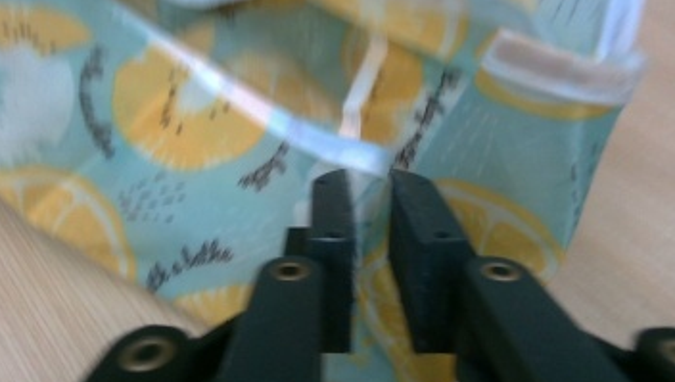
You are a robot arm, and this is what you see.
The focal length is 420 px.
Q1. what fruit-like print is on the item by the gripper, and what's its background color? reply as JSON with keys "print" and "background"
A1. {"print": "citrus slices", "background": "light blue-green"}

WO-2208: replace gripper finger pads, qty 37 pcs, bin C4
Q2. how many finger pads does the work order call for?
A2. 37 pcs

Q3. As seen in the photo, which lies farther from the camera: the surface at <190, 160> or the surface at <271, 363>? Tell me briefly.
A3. The surface at <190, 160> sits farther back.

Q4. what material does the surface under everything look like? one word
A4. Wood

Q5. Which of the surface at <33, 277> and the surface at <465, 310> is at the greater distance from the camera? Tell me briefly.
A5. It would be the surface at <33, 277>.

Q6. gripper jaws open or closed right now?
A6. slightly open, nearly closed

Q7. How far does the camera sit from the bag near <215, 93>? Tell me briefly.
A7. Roughly 13 centimetres.

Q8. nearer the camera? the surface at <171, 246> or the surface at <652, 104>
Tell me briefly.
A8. That's the surface at <171, 246>.

